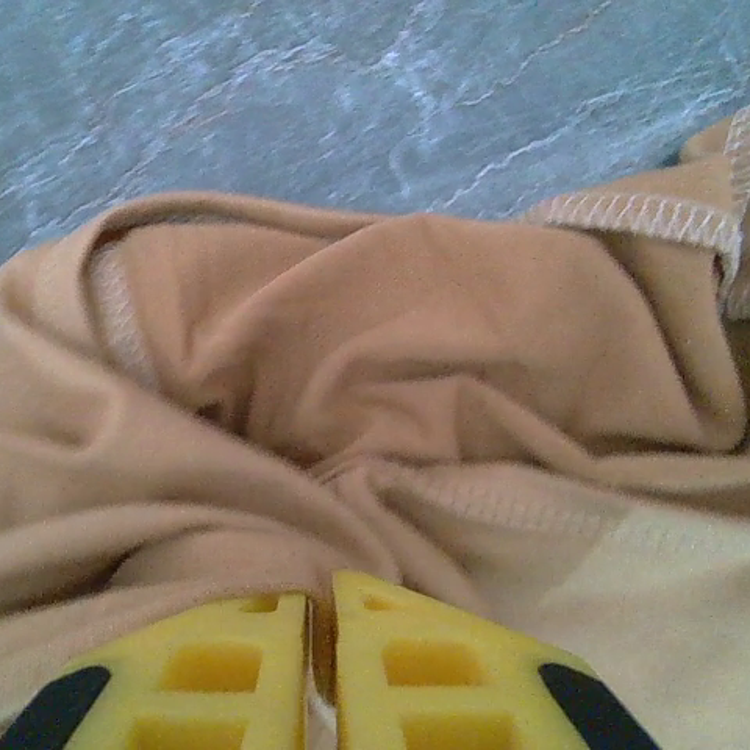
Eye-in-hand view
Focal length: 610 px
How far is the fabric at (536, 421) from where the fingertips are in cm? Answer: Around 5.5 centimeters, I'd say.
